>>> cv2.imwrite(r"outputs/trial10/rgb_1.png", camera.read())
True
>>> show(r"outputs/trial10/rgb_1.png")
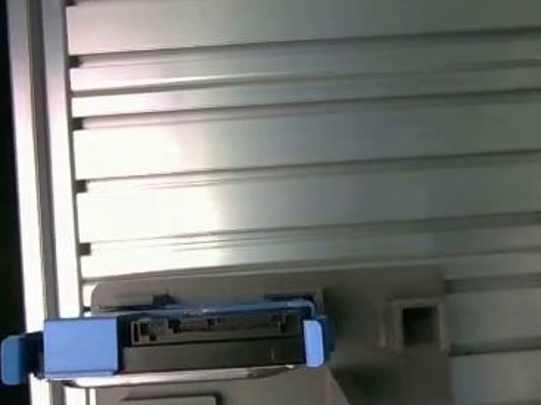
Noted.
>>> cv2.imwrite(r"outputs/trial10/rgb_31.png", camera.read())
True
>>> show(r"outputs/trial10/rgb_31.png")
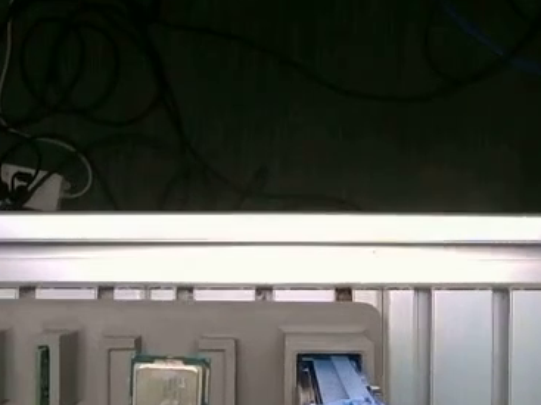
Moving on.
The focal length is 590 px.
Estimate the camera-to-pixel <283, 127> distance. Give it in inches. 43.9in, roughly.
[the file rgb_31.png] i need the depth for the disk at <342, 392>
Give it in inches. The disk at <342, 392> sits about 7.2in away.
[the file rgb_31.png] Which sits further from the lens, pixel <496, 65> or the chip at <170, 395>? That's pixel <496, 65>.
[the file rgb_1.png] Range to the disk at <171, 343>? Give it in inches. Roughly 8.1in.
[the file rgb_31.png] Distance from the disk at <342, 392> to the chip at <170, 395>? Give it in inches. roughly 4.4in
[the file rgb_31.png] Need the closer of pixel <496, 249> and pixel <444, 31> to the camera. I'd say pixel <496, 249>.
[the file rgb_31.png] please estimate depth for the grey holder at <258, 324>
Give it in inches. Roughly 11.0in.
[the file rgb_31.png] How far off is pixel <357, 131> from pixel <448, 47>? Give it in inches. Just about 9.2in.
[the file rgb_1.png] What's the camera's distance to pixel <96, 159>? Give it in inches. Close to 14.7in.
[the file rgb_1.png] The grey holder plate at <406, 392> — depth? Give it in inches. I'd say 13.5in.
